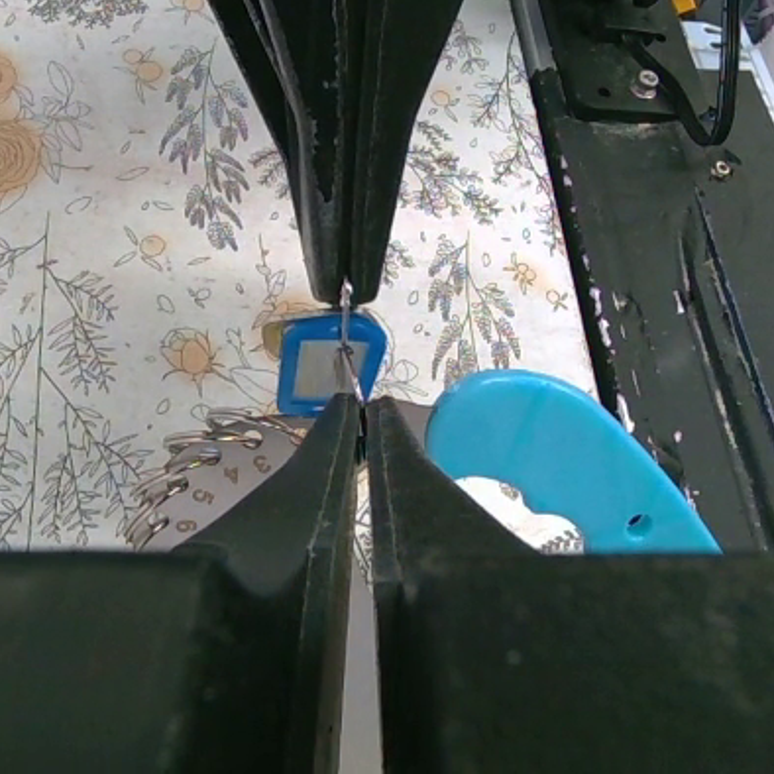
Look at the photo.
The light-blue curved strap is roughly twenty-five millimetres across.
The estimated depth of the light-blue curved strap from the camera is one hundred sixty millimetres.
